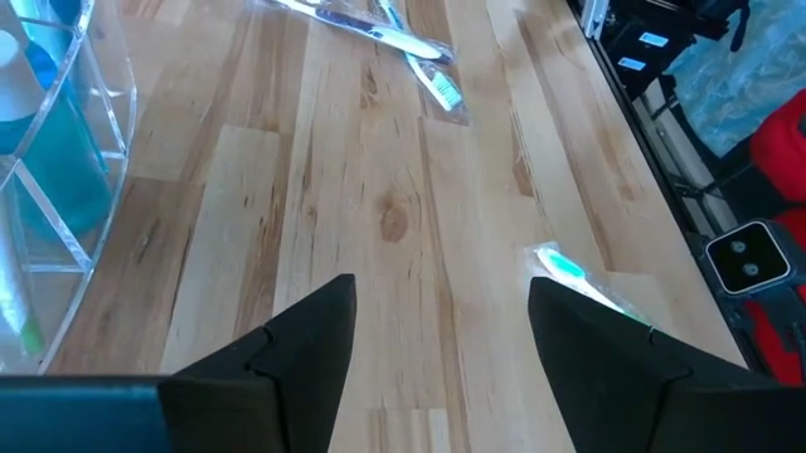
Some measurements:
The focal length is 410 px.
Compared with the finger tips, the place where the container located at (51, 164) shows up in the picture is higher.
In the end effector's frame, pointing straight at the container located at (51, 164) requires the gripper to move up.
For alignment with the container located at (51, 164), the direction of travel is left.
